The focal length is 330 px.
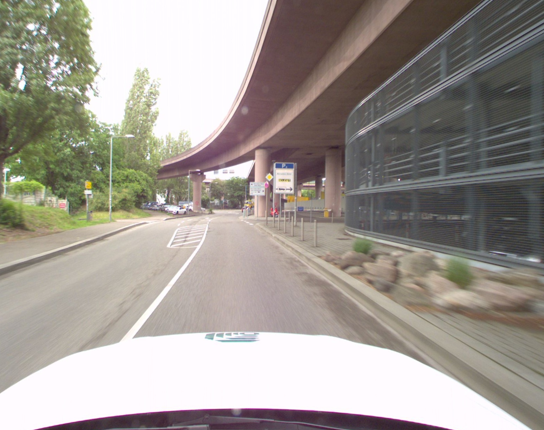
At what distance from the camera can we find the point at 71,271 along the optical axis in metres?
7.70

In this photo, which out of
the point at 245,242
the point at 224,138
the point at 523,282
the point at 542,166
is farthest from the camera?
the point at 224,138

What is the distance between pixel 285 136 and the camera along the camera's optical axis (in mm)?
36552

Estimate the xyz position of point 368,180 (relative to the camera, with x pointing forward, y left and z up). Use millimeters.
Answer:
(14818, -3942, 1479)

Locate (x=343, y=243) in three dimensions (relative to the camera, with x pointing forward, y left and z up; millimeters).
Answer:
(12846, -2518, -1017)

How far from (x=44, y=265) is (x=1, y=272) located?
136 cm

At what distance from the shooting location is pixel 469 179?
862 cm

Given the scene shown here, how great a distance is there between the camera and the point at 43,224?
19526 millimetres

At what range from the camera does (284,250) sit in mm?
11690

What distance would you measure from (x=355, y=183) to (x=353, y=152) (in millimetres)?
1552

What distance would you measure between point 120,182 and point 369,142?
40.9 metres

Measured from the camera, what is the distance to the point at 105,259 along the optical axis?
31.6 ft

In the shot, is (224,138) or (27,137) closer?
(27,137)

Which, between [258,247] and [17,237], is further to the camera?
[17,237]

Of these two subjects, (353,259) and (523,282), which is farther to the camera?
(353,259)

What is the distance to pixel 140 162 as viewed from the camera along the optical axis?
1995 inches

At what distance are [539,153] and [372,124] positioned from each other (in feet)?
25.2

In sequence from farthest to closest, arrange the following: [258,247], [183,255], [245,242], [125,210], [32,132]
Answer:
[125,210]
[32,132]
[245,242]
[258,247]
[183,255]

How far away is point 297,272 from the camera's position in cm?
792

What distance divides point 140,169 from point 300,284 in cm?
5035

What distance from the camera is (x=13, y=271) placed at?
24.6 ft

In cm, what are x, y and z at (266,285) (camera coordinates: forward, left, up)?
(658, 15, -135)

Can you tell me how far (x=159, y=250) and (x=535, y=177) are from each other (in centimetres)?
1021
